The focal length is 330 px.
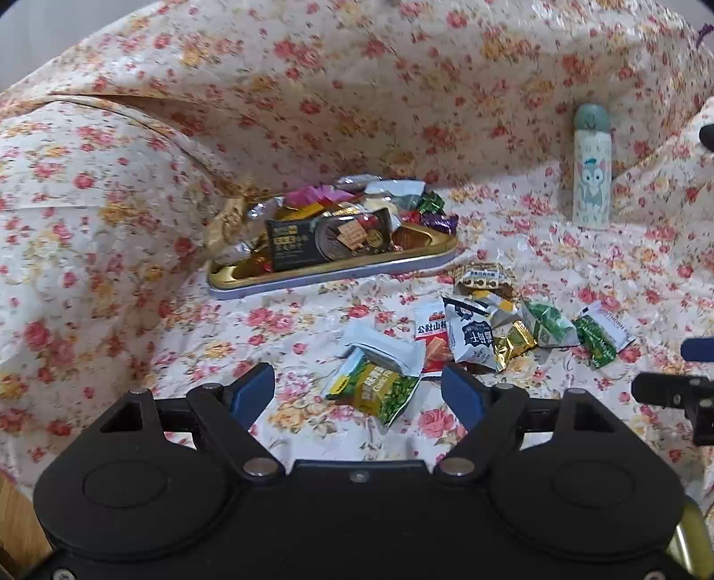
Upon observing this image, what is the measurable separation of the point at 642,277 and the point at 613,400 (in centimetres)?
21.3

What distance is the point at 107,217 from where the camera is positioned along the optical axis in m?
0.27

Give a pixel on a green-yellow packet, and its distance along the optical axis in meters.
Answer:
[375,389], 0.242 meters

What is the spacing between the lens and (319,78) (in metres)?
0.35

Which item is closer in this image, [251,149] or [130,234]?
[130,234]

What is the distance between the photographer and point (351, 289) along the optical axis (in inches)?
13.84

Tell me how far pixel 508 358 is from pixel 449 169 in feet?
1.14

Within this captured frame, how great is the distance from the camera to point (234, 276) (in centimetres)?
36.2

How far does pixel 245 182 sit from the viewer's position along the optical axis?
47.2 cm

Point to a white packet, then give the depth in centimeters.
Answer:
(388, 348), 27.6 centimeters

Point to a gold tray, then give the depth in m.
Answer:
(338,272), 0.357 m

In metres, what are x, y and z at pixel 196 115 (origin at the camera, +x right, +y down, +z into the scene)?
(-0.234, -0.249, 0.384)

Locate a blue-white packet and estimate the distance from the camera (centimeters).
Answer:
[470, 336], 24.9 centimeters

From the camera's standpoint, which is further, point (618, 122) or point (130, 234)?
point (618, 122)

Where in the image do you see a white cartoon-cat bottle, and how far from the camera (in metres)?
(591,168), 0.381 metres

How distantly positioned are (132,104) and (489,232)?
0.53m

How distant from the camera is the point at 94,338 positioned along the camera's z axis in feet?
0.81

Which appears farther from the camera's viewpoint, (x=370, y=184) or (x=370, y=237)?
(x=370, y=184)

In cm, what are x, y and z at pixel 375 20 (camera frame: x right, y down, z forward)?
(1.8, -32.4, 30.1)

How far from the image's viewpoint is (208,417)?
0.08 metres

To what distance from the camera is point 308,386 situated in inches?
10.94

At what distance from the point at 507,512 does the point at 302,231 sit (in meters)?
0.34
